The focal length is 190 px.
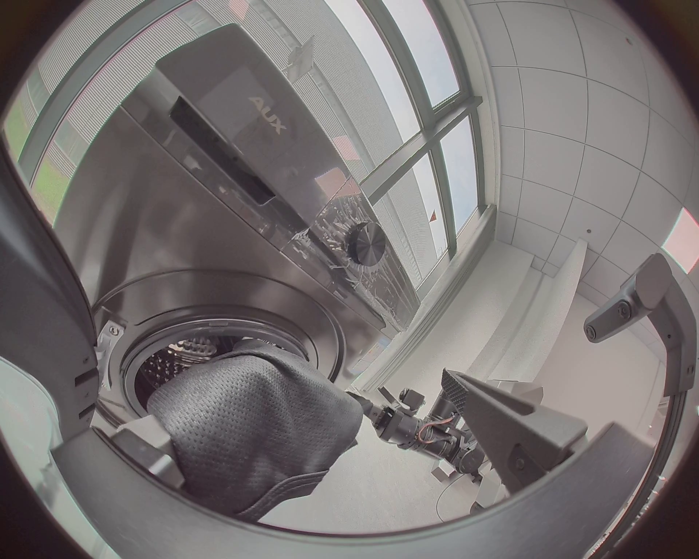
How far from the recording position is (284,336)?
25.7 centimetres

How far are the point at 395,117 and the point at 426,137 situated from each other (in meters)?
0.254

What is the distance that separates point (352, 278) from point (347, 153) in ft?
3.321

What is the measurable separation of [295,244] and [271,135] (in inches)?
4.36

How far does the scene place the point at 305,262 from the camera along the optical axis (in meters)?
0.217

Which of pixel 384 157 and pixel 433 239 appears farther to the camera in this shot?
pixel 433 239

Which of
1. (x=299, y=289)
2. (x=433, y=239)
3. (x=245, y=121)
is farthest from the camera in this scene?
(x=433, y=239)

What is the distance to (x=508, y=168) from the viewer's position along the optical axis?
4.792ft

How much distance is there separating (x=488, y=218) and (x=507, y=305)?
112.1cm

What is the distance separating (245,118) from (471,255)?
246.4 centimetres

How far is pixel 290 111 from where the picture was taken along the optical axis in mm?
134

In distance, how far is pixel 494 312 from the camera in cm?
197.4

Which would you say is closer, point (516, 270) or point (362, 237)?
point (362, 237)

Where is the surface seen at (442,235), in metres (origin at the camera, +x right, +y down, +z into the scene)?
(1.003, -0.467, 1.864)

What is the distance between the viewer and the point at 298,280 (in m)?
0.224

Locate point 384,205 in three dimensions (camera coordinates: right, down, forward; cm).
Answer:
(24.3, -50.0, 121.4)

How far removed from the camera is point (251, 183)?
147mm

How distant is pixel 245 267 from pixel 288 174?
10.2 cm

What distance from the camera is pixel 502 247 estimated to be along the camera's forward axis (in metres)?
2.254

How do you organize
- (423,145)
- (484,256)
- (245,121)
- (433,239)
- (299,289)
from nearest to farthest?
(245,121), (299,289), (423,145), (433,239), (484,256)

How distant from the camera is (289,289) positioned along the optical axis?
22.8 cm

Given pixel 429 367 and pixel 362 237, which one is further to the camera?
pixel 429 367

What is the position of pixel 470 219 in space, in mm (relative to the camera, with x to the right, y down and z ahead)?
(1536, -758, 2081)
